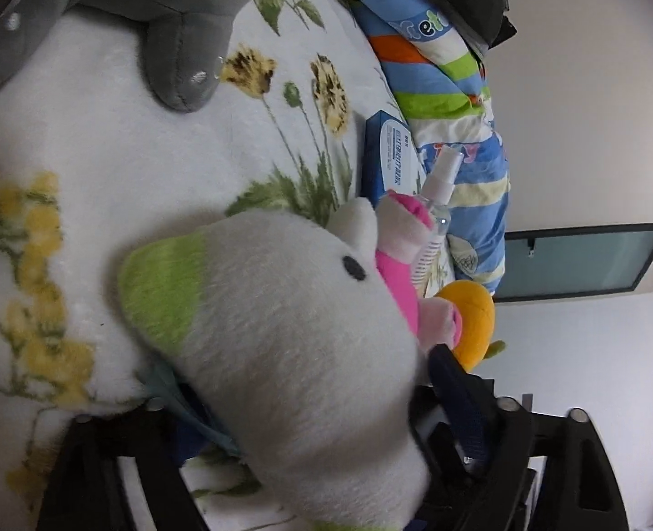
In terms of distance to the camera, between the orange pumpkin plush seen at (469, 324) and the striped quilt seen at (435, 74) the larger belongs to the striped quilt.
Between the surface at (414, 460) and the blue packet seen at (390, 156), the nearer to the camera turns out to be the surface at (414, 460).
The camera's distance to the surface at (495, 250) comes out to 57.0 centimeters.
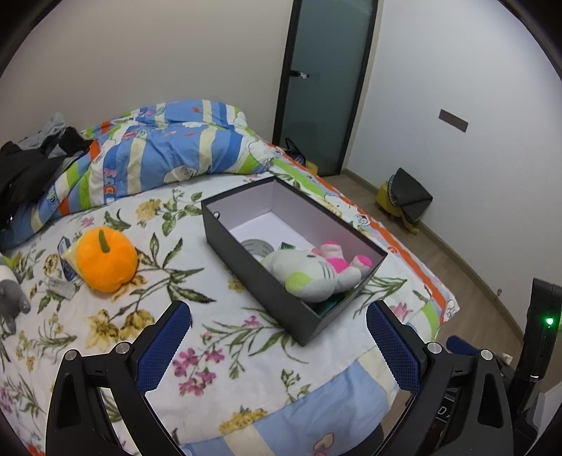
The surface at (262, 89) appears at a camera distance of 118.7 centimeters.
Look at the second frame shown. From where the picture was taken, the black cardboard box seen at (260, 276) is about 33.4 centimeters away.
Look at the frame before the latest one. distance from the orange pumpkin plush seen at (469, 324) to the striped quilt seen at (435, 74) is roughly 37.6 centimeters
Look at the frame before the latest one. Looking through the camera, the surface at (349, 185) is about 22.3 centimeters away.
